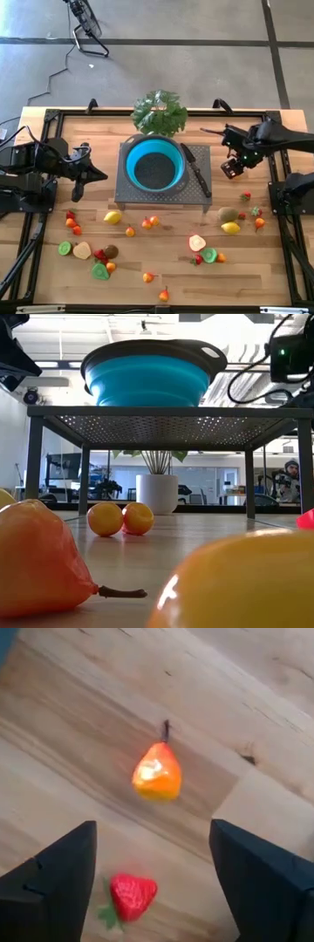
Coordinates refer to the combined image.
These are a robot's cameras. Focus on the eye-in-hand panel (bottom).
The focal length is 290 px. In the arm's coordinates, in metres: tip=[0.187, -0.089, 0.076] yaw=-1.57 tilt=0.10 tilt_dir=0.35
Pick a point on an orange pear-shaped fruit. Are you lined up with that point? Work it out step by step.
Orange pear-shaped fruit: at (157, 773)
Going straight down, the gripper lands at: (153, 782)
Error right in the image ~ 0.003 m
Error up in the image ~ 0.005 m
Image right, in the arm's axes = (cos(yaw), sin(yaw)) = (cos(-1.57), sin(-1.57)) = (0.001, -1.000)
Image up, in the arm's axes = (-sin(yaw), cos(yaw)) = (1.000, 0.001)
Move = error right * image right + error up * image up = 0.003 * (0.001, -1.000) + 0.005 * (1.000, 0.001) = (0.005, -0.003) m
New position = tip + move = (0.187, -0.089) + (0.005, -0.003) = (0.192, -0.092) m
Length of the move = sqrt(0.005**2 + (-0.003)**2) = 0.006 m
Lined up (within 0.02 m)? 0.006 < 0.02, so yes
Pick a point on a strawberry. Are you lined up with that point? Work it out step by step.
Strawberry: at (132, 894)
Going straight down, the gripper lands at: (153, 782)
Error right in the image ~ -0.012 m
Error up in the image ~ -0.082 m
Image right, in the arm's axes = (cos(yaw), sin(yaw)) = (cos(-1.57), sin(-1.57)) = (0.001, -1.000)
Image up, in the arm's axes = (-sin(yaw), cos(yaw)) = (1.000, 0.001)
Move = error right * image right + error up * image up = -0.012 * (0.001, -1.000) + (-0.082) * (1.000, 0.001) = (-0.082, 0.012) m
New position = tip + move = (0.187, -0.089) + (-0.082, 0.012) = (0.105, -0.077) m
Length of the move = sqrt((-0.082)**2 + 0.012**2) = 0.083 m
Lined up (within 0.02 m)? 0.083 >= 0.02, so no
